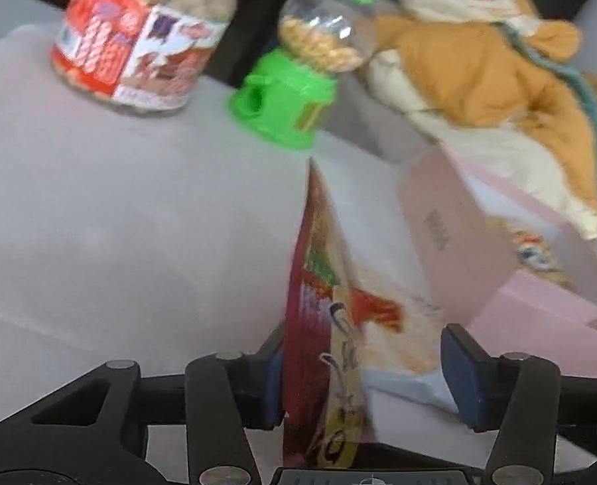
Looking at this photo, what's the depth of the point at (x=137, y=180)? Report lengths in centimeters. 27.0 cm
Is distance camera to the point at (x=365, y=235) smaller than 73 cm? (yes/no) yes
Out of the point at (x=8, y=363) and the point at (x=168, y=146), which is closer in? the point at (x=8, y=363)
Find the distance between the point at (x=578, y=137) and the camera. Report lengths in centimeters. 98.7 cm
nearer the camera? the point at (x=19, y=85) or the point at (x=419, y=123) the point at (x=19, y=85)
distance from the point at (x=365, y=235) to the point at (x=19, y=85)? Report lengths in centimeters. 26.6 cm
